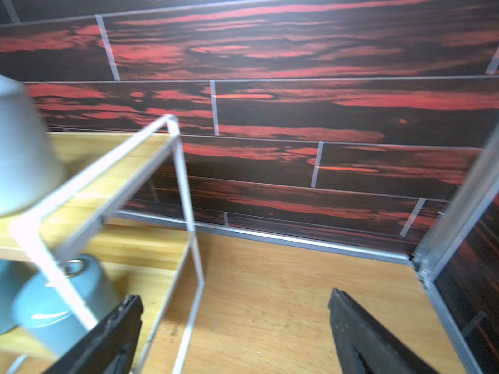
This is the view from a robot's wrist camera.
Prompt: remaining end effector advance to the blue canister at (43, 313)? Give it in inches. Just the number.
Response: 2.4

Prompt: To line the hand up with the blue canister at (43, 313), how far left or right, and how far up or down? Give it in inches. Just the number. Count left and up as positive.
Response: 6.9, -3.9

